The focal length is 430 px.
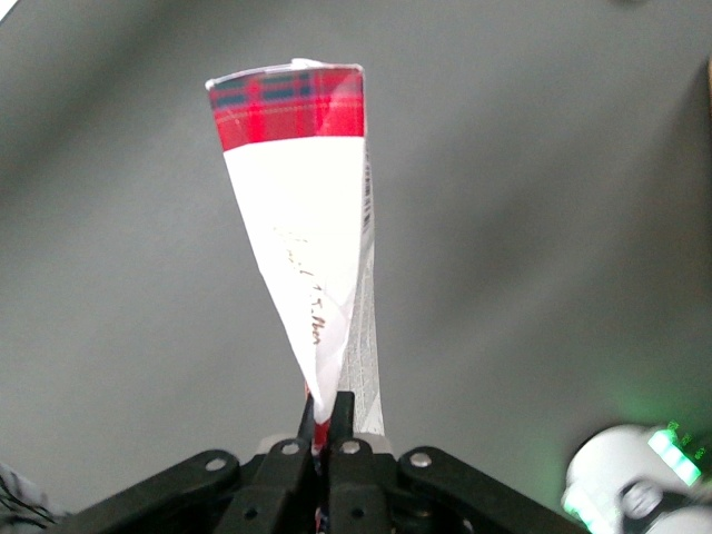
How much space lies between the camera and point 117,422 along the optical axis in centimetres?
63.7

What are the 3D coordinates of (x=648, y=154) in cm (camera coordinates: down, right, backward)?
(-15.4, 37.3, -55.4)

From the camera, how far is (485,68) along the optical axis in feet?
1.706

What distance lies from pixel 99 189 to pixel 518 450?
708 millimetres

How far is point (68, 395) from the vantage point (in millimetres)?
623

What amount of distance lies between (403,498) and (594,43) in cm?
59.3

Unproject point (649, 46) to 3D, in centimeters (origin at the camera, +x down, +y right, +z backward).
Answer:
(-27.4, 35.0, -51.8)

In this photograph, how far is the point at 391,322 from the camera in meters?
0.607

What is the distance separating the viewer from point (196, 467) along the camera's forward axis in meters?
0.106

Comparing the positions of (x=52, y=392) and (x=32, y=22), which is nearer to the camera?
(x=32, y=22)

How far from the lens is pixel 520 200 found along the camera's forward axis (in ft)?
1.856

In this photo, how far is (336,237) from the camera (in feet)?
0.409

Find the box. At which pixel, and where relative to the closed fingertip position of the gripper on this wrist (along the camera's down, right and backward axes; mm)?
(303, 213), offset (-69, -4, 40)

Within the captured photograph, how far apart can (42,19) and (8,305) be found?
1.196 ft

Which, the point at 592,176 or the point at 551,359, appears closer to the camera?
the point at 592,176

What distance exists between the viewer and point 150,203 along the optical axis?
0.552 meters

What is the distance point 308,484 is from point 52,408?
693 millimetres
